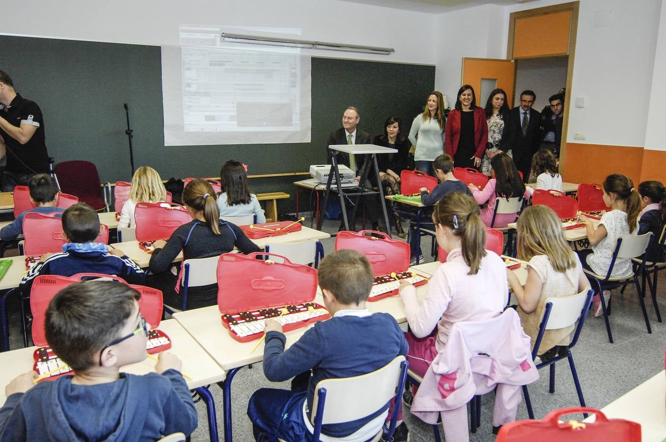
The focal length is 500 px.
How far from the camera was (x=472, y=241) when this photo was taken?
1.96 m

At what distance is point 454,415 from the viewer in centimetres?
192

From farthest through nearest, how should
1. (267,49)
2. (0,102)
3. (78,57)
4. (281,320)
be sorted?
(267,49), (78,57), (0,102), (281,320)

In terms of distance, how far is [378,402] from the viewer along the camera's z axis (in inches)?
59.7

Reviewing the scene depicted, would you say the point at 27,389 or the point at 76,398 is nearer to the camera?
the point at 76,398

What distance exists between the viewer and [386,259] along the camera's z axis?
258cm

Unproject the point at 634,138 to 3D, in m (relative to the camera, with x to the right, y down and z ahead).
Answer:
(3.51, -0.96, 5.79)

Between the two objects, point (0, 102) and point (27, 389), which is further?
point (0, 102)

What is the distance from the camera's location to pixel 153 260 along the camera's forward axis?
8.51ft

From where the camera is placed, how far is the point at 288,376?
153 cm

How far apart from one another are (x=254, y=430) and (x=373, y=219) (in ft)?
14.8

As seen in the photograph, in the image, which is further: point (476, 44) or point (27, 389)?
point (476, 44)

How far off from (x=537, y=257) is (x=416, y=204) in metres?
2.21

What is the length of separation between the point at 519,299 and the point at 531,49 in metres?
5.69

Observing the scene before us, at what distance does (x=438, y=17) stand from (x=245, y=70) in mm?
3338

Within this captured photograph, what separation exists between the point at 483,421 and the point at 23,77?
534cm

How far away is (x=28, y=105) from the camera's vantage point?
4.36 m

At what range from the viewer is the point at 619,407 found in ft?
4.58

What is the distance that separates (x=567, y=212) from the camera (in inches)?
161

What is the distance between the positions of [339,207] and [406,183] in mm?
1507

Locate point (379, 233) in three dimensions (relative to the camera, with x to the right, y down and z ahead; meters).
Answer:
(0.25, 0.07, 2.66)

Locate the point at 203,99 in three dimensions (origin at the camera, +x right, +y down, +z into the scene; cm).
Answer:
(-159, -149, 612)

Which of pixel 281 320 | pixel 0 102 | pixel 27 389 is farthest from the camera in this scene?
pixel 0 102
